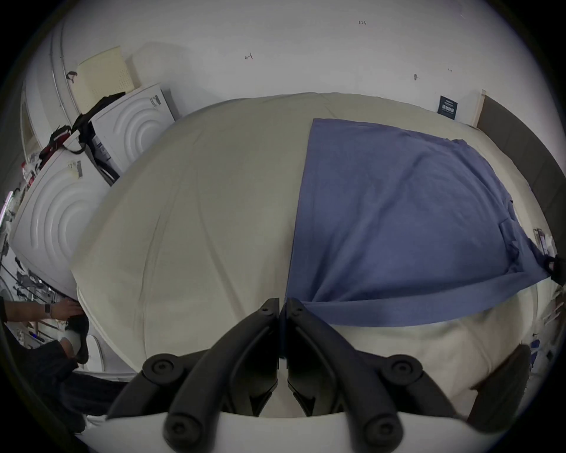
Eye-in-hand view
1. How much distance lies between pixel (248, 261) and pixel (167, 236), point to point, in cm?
approx 16.0 centimetres
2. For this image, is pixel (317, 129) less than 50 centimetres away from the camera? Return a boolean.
True
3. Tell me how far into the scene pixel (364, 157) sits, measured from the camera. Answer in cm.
Close to 27.5 centimetres.
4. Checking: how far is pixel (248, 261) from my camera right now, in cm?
Maybe 19.7 centimetres.
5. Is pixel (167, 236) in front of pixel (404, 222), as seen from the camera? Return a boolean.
False
